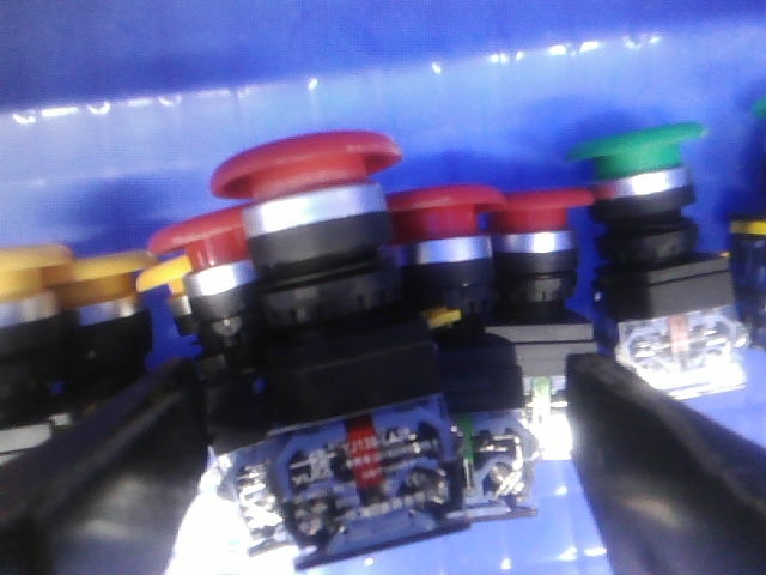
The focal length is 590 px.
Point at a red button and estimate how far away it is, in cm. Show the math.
Position in the image: (280, 168)
Opposite edges: (211, 183), (395, 145)
Size in pixels = sqrt((395 - 211)^2 + (183 - 145)^2) = 188 px
Real size ≈ 3.6 cm
Depth = focal length * real size / size in pixels = 590 * 3.6 / 188 = 11.3 cm
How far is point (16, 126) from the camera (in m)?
0.181
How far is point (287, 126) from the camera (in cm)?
18.7
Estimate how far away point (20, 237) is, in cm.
18.1
